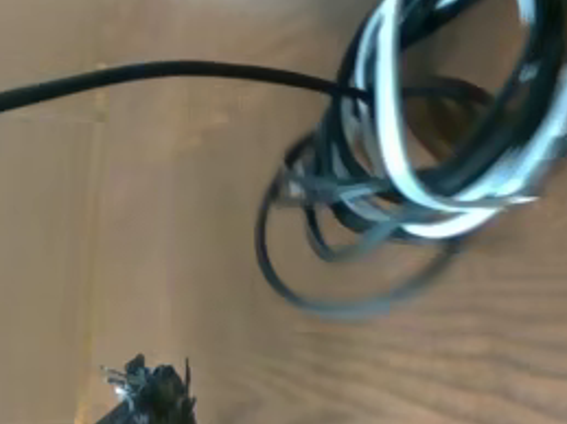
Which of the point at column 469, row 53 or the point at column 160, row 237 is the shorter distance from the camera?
The point at column 469, row 53
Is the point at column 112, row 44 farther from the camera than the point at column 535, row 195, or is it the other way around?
The point at column 112, row 44
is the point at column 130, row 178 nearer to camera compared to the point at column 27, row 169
Yes
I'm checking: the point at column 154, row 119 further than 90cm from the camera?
No
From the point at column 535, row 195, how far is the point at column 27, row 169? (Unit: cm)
83.2cm
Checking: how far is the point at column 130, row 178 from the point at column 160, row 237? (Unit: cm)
15.8cm
